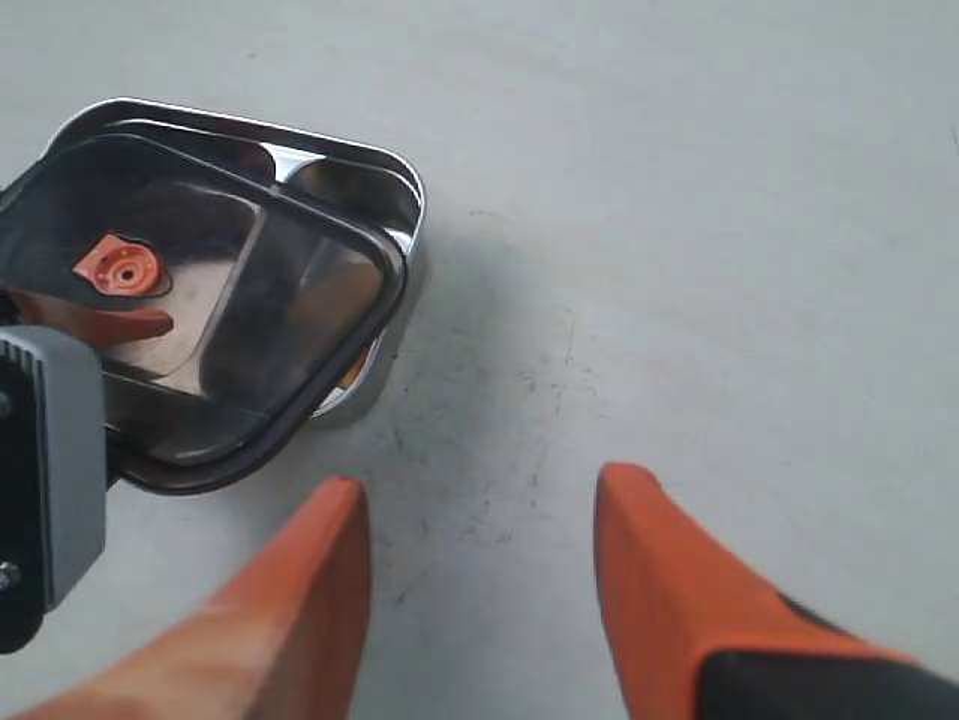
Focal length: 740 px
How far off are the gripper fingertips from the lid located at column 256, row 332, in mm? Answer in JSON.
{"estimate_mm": 236}
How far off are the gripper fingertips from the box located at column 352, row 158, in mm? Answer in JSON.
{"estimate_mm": 290}
